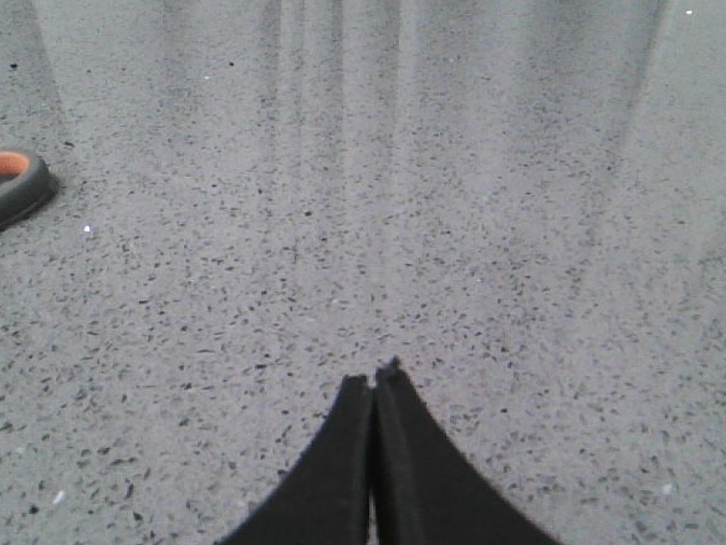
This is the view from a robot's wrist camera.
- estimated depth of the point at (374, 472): 9.1 cm
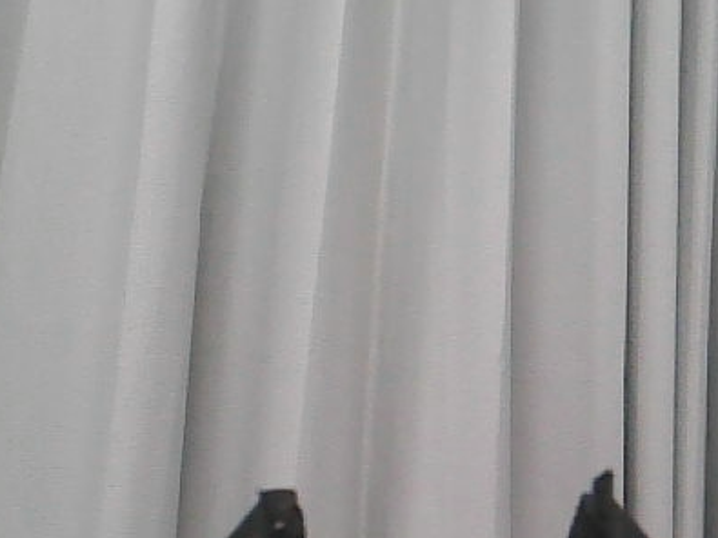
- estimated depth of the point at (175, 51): 65.1 cm
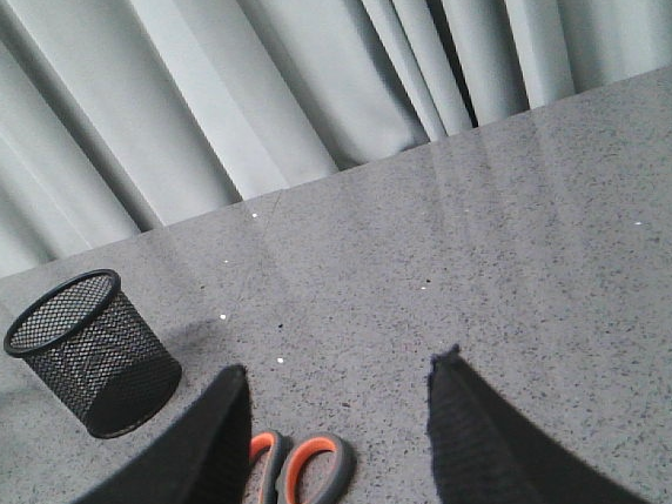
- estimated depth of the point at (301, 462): 33.7 cm
